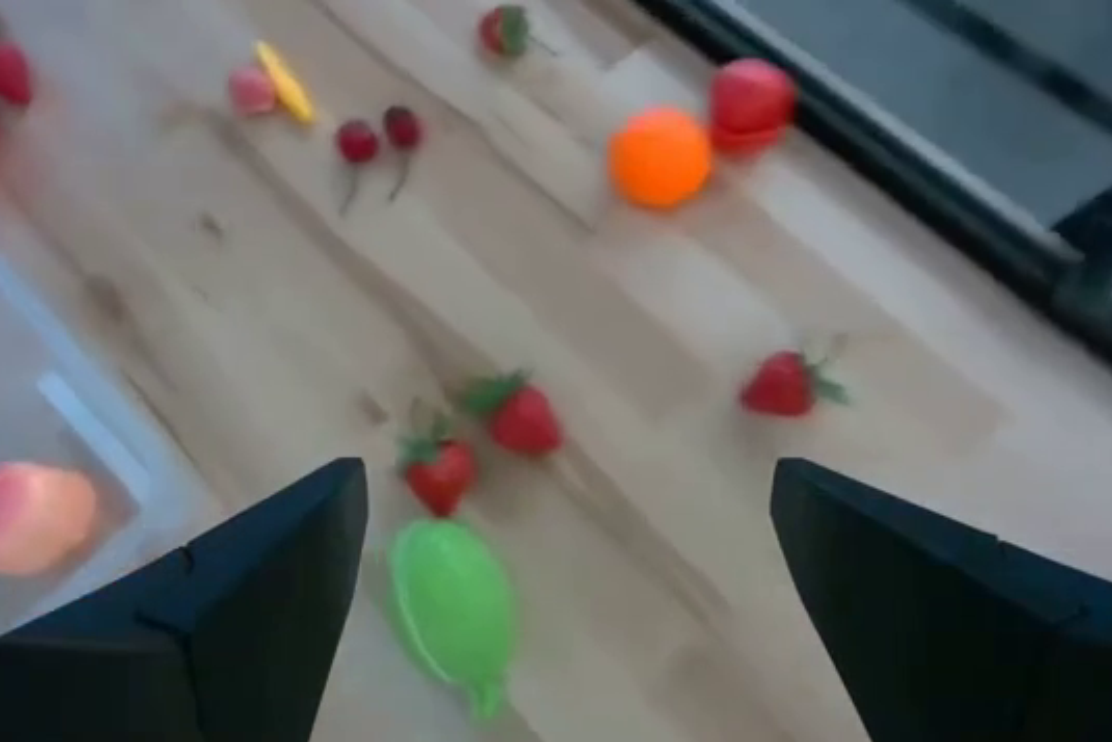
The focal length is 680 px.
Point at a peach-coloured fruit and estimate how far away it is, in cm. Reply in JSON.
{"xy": [17, 518], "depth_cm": 28.5}
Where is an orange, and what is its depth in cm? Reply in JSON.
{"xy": [659, 144], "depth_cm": 33.8}
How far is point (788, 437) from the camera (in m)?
0.325
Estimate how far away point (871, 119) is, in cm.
36.1
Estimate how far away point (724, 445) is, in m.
0.325
